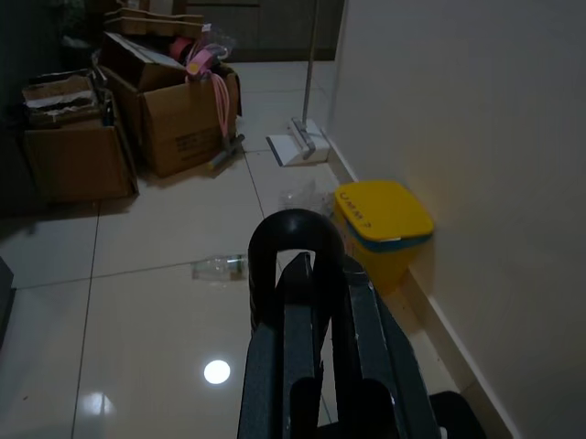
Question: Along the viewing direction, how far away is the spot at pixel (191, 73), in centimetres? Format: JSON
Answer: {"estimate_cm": 111.7}

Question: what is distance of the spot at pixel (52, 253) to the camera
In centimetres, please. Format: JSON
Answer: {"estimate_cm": 103.1}

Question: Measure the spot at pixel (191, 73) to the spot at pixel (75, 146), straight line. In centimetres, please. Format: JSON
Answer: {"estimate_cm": 39.3}

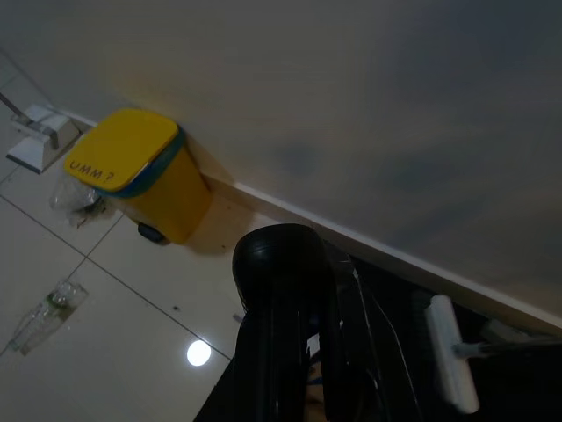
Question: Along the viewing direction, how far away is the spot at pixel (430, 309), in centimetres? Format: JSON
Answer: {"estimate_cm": 63.6}

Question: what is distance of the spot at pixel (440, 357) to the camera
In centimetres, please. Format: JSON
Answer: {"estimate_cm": 59.7}

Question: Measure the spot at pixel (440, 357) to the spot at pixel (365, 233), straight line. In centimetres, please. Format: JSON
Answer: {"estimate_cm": 24.9}

